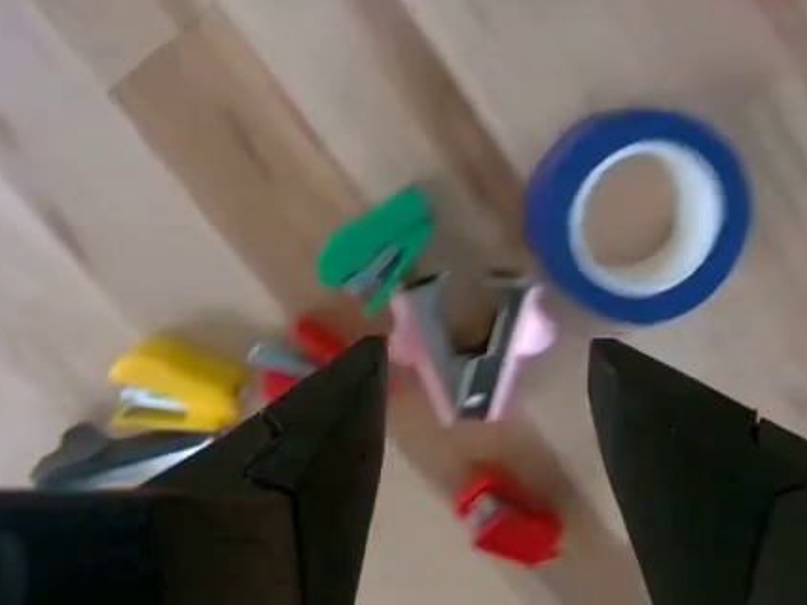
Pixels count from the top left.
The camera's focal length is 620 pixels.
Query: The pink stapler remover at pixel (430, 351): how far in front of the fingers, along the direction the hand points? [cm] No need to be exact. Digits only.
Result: 7
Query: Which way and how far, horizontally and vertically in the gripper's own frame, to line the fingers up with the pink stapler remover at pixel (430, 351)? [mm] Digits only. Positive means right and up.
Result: -15, -33
